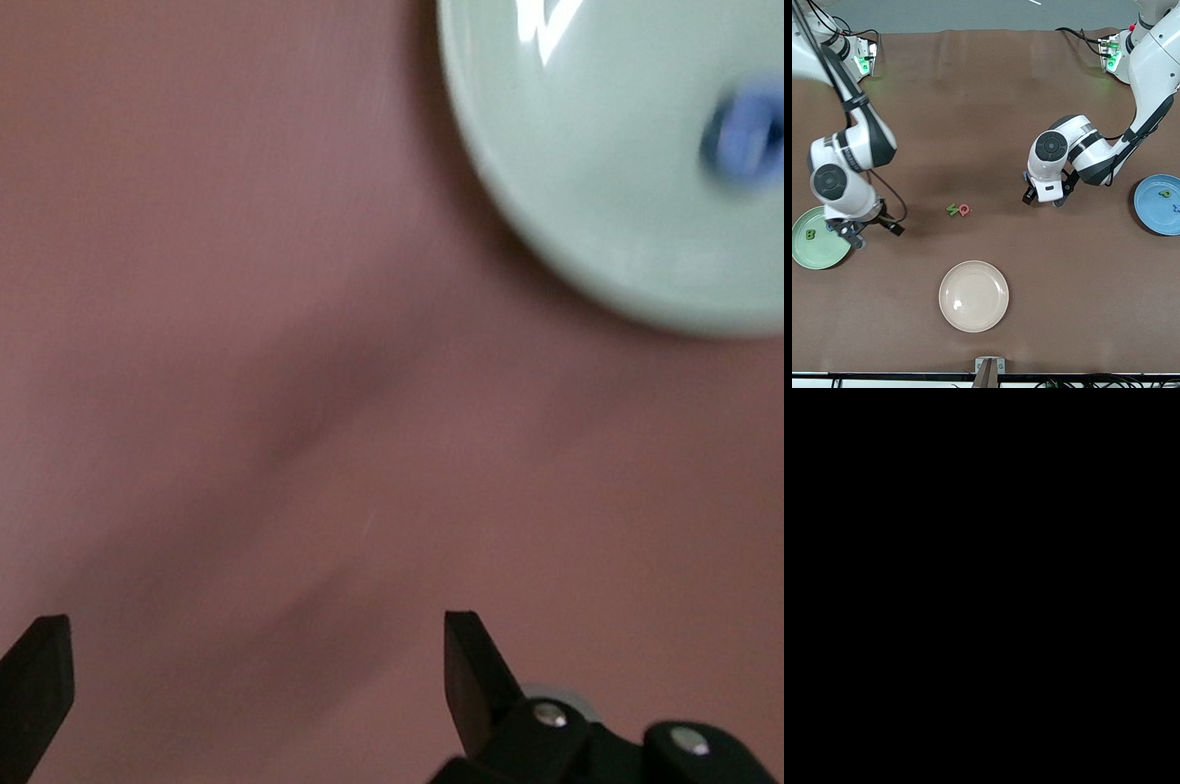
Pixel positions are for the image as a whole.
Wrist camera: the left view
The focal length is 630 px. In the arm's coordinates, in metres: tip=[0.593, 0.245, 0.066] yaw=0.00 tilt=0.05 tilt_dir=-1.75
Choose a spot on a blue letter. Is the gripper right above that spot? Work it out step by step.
Blue letter: at (758, 131)
Where the gripper would land: (269, 525)
Error right in the picture ≈ 0.162 m
Error up in the picture ≈ 0.135 m
Picture right, in the arm's axes = (cos(yaw), sin(yaw)) = (cos(0.00), sin(0.00)) = (1.000, 0.000)
Picture up, in the arm's axes = (-sin(yaw), cos(yaw)) = (0.000, 1.000)
Move = error right × picture right + error up × picture up = 0.162 × (1.000, 0.000) + 0.135 × (0.000, 1.000) = (0.162, 0.135) m
Goal = tip + move = (0.593, 0.245) + (0.162, 0.135) = (0.755, 0.380) m
Length of the move = √(0.162² + 0.135²) = 0.211 m
Lined up (within 0.02 m)? 0.211 ≥ 0.02, so no
